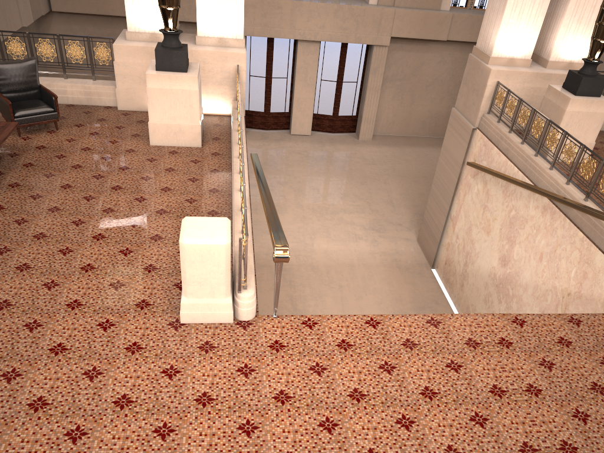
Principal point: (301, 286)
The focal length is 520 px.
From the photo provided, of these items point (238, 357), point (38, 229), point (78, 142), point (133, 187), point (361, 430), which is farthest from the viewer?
point (78, 142)

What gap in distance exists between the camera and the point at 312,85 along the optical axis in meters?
15.0

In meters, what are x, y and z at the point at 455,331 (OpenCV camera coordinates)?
(1.37, 0.41, 4.62)

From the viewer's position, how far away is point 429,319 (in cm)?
473

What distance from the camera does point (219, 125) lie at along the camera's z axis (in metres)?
7.99

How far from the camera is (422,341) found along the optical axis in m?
4.48

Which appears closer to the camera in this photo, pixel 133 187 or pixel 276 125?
pixel 133 187

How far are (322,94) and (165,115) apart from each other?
9519mm

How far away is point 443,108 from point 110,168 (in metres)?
12.6

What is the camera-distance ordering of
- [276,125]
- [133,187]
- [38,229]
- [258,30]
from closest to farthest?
[38,229] → [133,187] → [258,30] → [276,125]

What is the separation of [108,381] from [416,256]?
832cm

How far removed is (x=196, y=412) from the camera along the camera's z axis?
3.68 m

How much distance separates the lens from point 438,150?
629 inches

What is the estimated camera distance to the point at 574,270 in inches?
253

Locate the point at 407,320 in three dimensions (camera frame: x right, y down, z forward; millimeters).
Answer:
(949, 310, 4684)

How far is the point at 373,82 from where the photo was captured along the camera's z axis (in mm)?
15004

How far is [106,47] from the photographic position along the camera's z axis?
46.5 feet

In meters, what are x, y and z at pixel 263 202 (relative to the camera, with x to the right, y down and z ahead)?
(-0.40, -0.86, 5.32)

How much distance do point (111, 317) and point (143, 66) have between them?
5012mm

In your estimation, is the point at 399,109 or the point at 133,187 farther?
the point at 399,109

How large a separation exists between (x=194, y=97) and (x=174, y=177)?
3.97 feet

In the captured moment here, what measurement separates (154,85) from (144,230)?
2.40 metres

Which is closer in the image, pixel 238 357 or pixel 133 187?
pixel 238 357
